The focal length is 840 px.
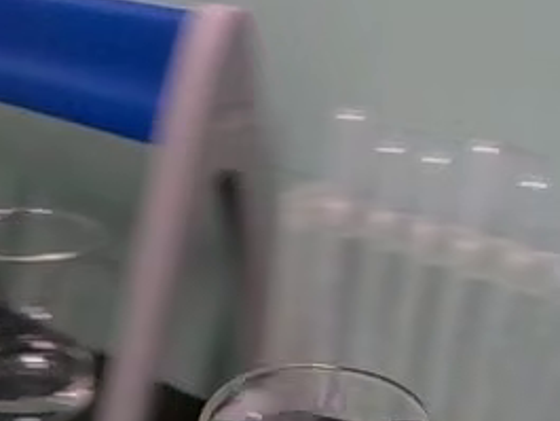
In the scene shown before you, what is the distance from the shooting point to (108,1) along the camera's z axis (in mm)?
434

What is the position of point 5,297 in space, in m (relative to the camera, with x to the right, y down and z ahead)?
(-0.164, 0.052, 0.497)

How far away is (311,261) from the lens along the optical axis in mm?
435

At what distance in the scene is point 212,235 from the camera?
1.797 feet

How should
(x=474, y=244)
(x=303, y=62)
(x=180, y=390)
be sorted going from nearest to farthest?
(x=474, y=244) → (x=303, y=62) → (x=180, y=390)

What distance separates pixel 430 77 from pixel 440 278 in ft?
0.350

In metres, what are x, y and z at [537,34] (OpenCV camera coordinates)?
(0.125, -0.085, 0.401)

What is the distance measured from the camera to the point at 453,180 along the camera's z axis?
1.255 ft

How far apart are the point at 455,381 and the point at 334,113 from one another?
0.163 meters

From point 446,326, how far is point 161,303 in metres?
0.156

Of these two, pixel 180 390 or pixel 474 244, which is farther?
pixel 180 390

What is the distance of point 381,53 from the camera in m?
0.450

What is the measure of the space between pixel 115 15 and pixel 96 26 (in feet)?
0.044

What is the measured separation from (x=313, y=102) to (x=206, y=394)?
0.227m

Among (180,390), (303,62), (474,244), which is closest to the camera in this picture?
(474,244)

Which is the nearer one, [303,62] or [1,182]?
[303,62]

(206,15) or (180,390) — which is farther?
(180,390)

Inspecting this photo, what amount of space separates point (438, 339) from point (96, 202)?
277mm

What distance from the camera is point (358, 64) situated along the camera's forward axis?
459 mm

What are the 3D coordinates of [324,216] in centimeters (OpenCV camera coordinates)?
(2.2, 0.3, 42.0)

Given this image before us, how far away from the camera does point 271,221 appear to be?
18.56 inches

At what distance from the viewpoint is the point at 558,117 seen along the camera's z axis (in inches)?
15.91

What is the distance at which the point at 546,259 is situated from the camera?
0.375 meters
